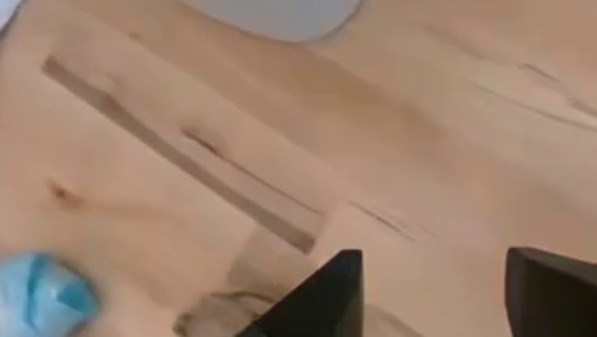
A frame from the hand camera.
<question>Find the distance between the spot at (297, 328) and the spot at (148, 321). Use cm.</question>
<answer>around 26.4 cm</answer>
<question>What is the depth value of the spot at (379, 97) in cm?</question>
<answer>around 28.6 cm</answer>
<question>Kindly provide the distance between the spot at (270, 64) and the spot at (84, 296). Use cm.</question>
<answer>around 15.6 cm</answer>
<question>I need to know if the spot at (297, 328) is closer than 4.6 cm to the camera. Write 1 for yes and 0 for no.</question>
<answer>0</answer>
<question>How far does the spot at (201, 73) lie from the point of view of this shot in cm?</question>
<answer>around 32.6 cm</answer>
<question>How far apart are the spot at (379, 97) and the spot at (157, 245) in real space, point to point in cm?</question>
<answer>around 14.1 cm</answer>
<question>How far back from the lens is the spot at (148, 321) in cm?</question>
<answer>around 32.0 cm</answer>
